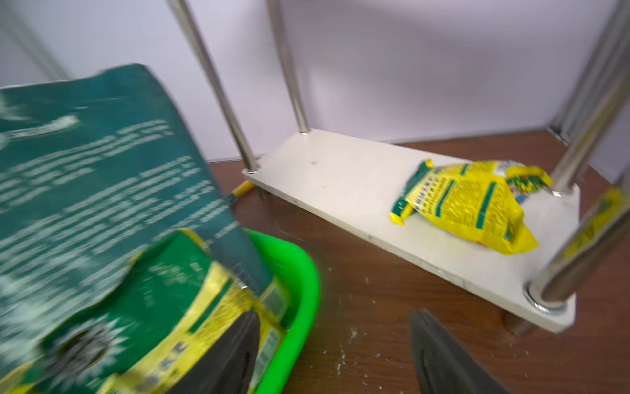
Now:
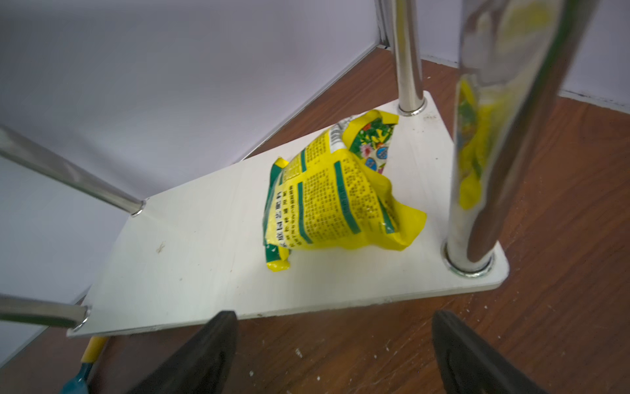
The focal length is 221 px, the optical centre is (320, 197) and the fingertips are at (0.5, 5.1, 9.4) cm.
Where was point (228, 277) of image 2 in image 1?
[356, 206]
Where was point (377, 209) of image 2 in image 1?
[505, 222]
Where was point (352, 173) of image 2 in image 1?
[501, 193]
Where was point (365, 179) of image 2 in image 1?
[507, 202]
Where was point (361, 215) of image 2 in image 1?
[491, 219]
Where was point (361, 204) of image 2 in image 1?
[497, 213]
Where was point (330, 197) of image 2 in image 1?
[475, 198]
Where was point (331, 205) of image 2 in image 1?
[473, 203]
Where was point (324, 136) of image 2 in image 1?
[491, 163]
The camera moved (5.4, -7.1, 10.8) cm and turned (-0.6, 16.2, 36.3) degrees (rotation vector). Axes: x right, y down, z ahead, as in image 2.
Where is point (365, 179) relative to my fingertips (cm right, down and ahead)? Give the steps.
Match in image 1: (507, 202)
Lens distortion: small
With the camera's turn undone = (507, 202) rotated by (0.6, -16.2, -36.3) degrees = (395, 122)
Shift in y = 122 − 179 = -57 px
Pixels from centre = 122 − 197 = -75 px
Depth = (focal length × move down − pixels from centre × move ahead) ÷ shift = (221 × (-7.1) − (-75) × 10.8) ÷ (-57) = (-1569.1 − (-810)) ÷ (-57) = -759.1 ÷ (-57) = 13.3 cm
Right of the camera = (x − centre x) × depth ÷ focal length = (365 − 320) × 13.3 ÷ 221 = 2.7 cm
Down from the camera = (y − centre y) × depth ÷ focal length = (179 − 197) × 13.3 ÷ 221 = -1.1 cm
Offset = (right, down, depth) − fingertips = (2.7, -1.1, 13.3) − (0.5, 5.1, 9.4) = (2.2, -6.2, 3.9) cm
If I closed now, would that point be between the fingertips? no
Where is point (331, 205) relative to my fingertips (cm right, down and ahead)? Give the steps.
Match in image 1: (473, 203)
Lens distortion: small
With the camera's turn undone = (473, 203) rotated by (0.6, -16.2, -36.3) degrees = (375, 138)
Shift in y = 138 − 205 = -67 px
Pixels from centre = 138 − 197 = -59 px
Depth = (focal length × move down − pixels from centre × move ahead) ÷ shift = (221 × (-7.1) − (-59) × 10.8) ÷ (-67) = (-1569.1 − (-637.2)) ÷ (-67) = -931.9 ÷ (-67) = 13.9 cm
Right of the camera = (x − centre x) × depth ÷ focal length = (331 − 320) × 13.9 ÷ 221 = 0.7 cm
Down from the camera = (y − centre y) × depth ÷ focal length = (205 − 197) × 13.9 ÷ 221 = 0.5 cm
Offset = (right, down, depth) − fingertips = (0.7, 0.5, 13.9) − (0.5, 5.1, 9.4) = (0.2, -4.6, 4.5) cm
If I closed now, would that point be between the fingertips? no
